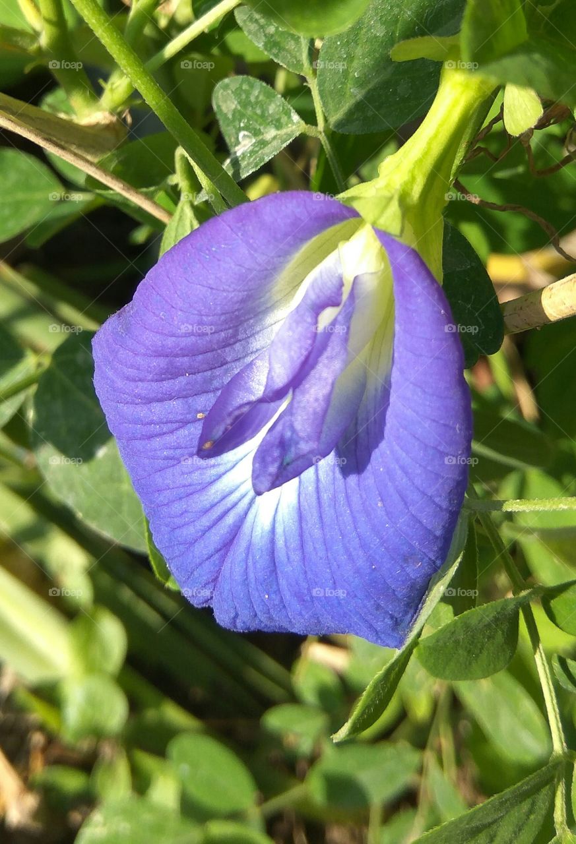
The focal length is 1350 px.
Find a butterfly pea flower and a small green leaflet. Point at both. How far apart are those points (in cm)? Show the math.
Butterfly pea flower: at (293, 418), depth ~ 12.3 cm
Small green leaflet: at (403, 656), depth ~ 13.5 cm
Offset in the image plane ~ 2.6 cm
Depth offset = 13.5 - 12.3 = 1.2 cm
Distance = sqrt(offset in the image plane**2 + depth offset**2) = sqrt(2.6**2 + 1.2**2) = 2.9 cm
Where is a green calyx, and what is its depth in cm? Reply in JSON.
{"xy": [427, 165], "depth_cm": 12.2}
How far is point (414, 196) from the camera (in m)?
0.121
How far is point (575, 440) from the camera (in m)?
0.191
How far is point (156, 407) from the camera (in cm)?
13.3
